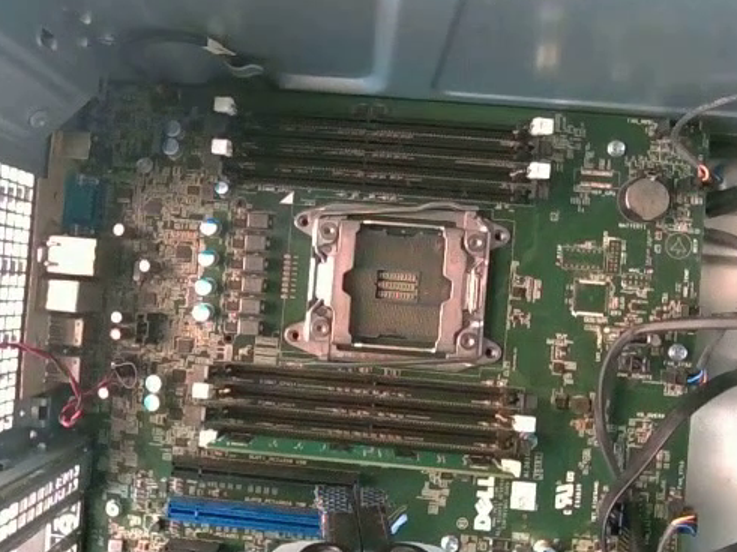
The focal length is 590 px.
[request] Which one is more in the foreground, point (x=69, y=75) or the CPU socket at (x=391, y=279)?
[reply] Point (x=69, y=75) is closer to the camera.
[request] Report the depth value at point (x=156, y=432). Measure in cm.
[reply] Its depth is about 28.5 centimetres.
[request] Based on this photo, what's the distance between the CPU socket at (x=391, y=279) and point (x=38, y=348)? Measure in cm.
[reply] roughly 16.7 centimetres
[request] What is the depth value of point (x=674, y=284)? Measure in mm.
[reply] That's 291 millimetres.
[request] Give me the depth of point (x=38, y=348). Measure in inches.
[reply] About 10.2 inches from the camera.
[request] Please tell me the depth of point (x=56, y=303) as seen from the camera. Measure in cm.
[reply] Its depth is about 25.8 centimetres.
